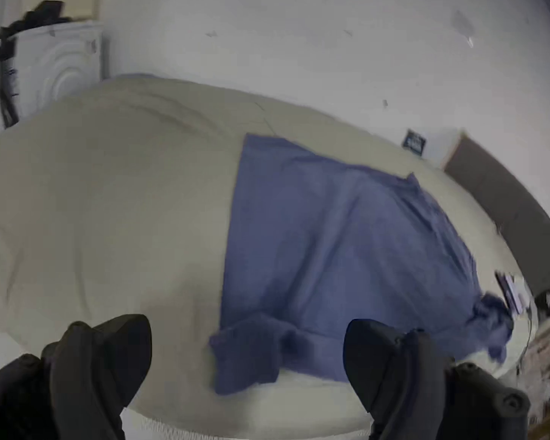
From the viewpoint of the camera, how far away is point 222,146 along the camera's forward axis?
38.0 centimetres

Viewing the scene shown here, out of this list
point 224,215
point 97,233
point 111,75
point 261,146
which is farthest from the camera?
point 111,75

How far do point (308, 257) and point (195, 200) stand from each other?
0.16 metres

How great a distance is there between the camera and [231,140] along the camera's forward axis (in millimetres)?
408

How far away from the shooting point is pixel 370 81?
933 mm

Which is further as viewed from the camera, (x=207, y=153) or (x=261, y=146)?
(x=261, y=146)

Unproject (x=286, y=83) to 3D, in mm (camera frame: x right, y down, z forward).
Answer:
(75, -698, 958)

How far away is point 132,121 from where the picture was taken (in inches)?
14.57

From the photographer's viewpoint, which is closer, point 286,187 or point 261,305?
point 261,305

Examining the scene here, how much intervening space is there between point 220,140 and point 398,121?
1169 mm

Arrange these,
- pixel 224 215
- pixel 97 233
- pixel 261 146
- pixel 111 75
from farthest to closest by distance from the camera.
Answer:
pixel 111 75 → pixel 261 146 → pixel 224 215 → pixel 97 233

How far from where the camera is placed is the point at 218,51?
0.83 m

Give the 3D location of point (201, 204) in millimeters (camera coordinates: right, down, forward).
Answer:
(-93, -20, 260)

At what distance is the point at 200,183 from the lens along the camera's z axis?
0.29 meters

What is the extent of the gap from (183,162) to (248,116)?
1.095 ft

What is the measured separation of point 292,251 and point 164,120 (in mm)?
405

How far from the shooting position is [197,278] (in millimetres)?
191

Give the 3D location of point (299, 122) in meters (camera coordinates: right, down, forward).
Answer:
(0.086, -0.323, 0.670)

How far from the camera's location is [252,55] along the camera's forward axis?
85.5 centimetres

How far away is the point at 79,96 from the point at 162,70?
22.19 inches

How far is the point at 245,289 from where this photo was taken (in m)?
0.20

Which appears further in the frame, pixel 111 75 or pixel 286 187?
pixel 111 75

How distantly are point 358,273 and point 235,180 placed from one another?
0.717 feet
